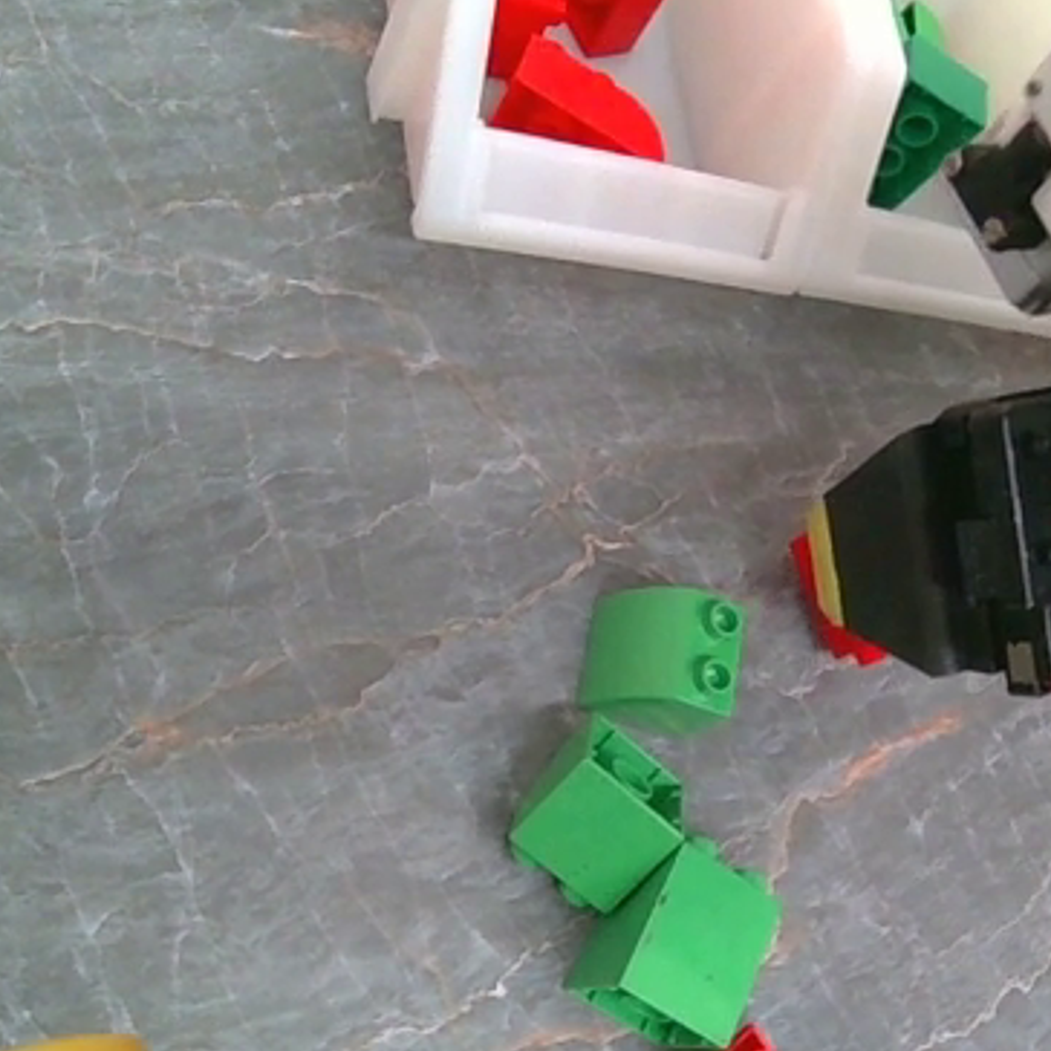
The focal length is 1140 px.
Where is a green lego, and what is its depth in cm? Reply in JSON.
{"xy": [671, 965], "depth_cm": 26.2}
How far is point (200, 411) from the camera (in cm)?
27.3
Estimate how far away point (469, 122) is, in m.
0.28
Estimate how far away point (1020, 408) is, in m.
0.23
